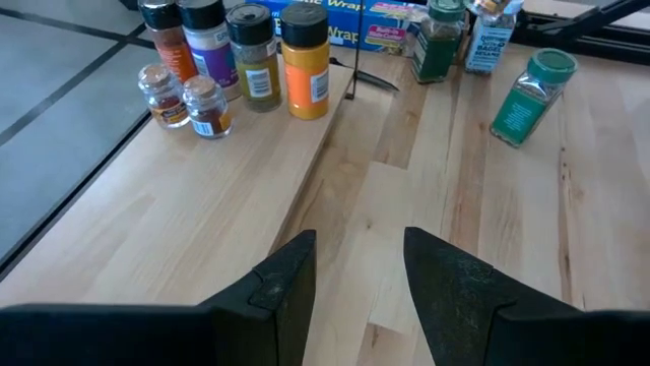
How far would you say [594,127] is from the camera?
435 mm

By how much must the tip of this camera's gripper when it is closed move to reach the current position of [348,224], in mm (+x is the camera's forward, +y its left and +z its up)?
(238, -13, -21)

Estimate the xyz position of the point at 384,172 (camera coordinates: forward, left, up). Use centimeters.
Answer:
(38.8, -6.8, 1.6)

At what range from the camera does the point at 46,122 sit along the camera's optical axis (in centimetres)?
158.0

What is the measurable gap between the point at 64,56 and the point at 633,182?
2.54m

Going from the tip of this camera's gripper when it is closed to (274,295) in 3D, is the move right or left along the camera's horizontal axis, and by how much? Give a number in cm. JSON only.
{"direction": "left", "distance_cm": 2.0}

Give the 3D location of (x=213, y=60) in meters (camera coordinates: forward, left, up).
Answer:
(0.346, 0.119, 0.132)

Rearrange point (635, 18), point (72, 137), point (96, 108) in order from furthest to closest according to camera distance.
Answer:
point (96, 108)
point (72, 137)
point (635, 18)

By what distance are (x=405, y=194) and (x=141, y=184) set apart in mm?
274

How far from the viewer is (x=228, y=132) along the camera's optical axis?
35.8cm

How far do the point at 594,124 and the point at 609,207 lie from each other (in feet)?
0.46

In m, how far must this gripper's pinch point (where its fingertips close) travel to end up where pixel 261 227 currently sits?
0.20

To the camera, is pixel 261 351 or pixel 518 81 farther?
pixel 518 81

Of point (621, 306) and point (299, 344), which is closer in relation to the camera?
point (299, 344)

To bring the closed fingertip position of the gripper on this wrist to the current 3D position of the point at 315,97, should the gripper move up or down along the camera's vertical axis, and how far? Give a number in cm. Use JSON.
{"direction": "up", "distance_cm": 11.4}

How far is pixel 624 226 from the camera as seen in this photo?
0.35 m

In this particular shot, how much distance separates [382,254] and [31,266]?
306 millimetres

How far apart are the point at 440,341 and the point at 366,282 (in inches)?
9.37

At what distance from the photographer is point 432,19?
41.8 cm

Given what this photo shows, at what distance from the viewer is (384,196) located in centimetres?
36.8

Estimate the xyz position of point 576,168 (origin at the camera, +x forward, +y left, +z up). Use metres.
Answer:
(0.393, -0.301, 0.022)

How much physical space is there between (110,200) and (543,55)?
0.46 meters

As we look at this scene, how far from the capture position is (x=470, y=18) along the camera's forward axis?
1.609ft

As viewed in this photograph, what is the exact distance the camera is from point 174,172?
0.33 meters

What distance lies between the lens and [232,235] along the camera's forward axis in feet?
0.95

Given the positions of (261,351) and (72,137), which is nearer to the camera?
(261,351)

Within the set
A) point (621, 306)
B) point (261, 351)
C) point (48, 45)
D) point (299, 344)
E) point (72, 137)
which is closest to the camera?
point (261, 351)
